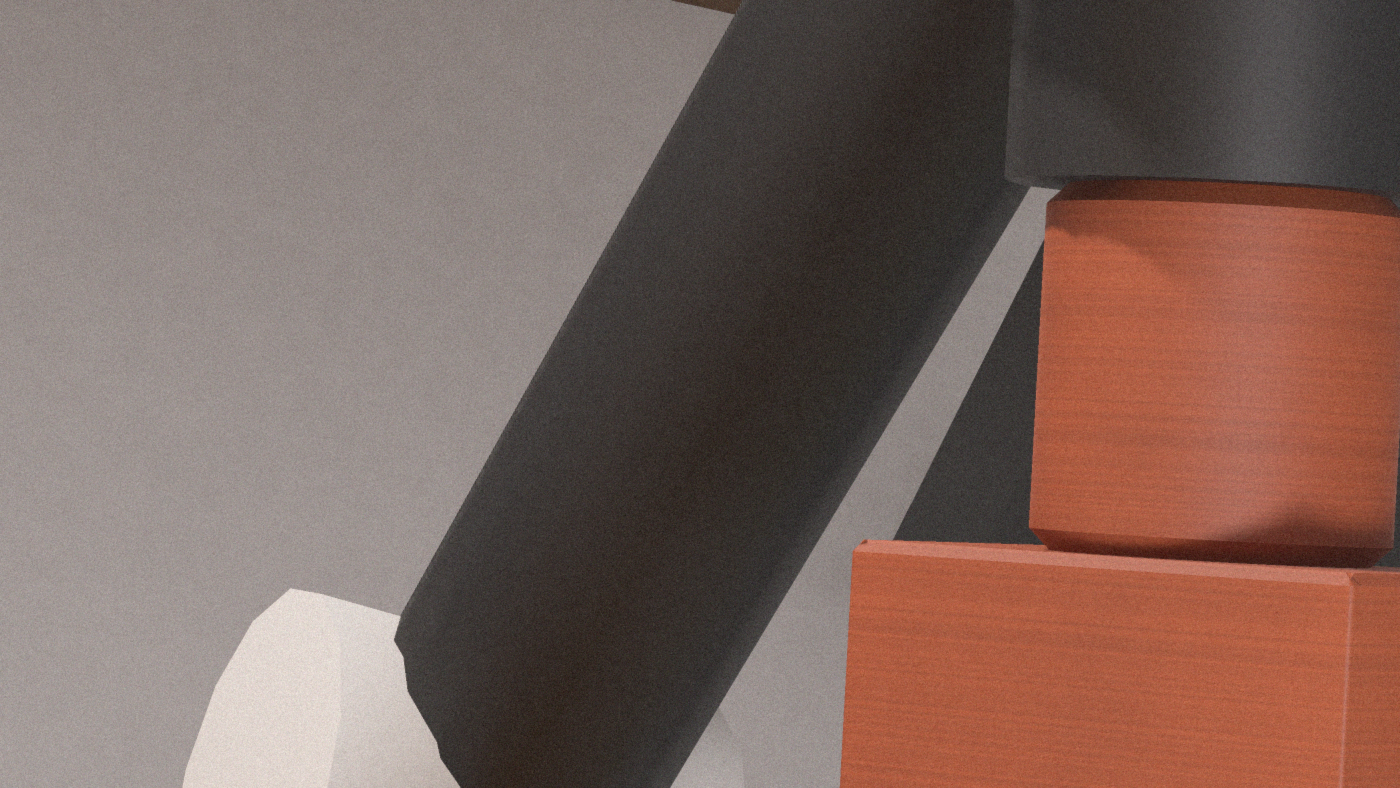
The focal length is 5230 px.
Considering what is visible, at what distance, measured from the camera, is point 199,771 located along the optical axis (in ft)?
3.48

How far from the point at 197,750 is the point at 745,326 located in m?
0.18

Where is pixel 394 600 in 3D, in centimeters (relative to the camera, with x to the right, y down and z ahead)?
(-18.9, 12.8, 323.2)

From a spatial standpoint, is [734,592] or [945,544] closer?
[945,544]

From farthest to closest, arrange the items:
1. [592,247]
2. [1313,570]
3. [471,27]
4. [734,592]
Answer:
[471,27] → [592,247] → [734,592] → [1313,570]

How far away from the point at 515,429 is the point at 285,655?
0.251ft

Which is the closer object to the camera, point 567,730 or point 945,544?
point 945,544

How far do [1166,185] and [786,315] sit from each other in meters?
0.24

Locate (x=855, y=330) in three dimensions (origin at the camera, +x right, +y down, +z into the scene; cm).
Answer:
(2.8, -1.2, 95.4)

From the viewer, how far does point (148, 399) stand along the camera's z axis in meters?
3.35

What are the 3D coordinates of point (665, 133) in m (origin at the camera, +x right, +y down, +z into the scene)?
(-0.029, -0.215, 4.324)

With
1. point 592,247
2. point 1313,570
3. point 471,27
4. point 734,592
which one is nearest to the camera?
point 1313,570

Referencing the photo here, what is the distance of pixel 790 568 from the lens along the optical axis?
99.6cm

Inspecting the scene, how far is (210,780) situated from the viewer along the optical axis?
3.459 feet

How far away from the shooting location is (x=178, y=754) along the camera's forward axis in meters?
2.91

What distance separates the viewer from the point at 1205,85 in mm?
708

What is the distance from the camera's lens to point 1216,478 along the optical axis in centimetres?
71.3

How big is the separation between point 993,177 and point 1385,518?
0.23 m

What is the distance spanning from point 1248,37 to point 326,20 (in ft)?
11.56

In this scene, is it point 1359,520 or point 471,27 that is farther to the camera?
point 471,27

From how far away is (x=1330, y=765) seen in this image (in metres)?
0.69

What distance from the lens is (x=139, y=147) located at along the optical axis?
12.321 ft
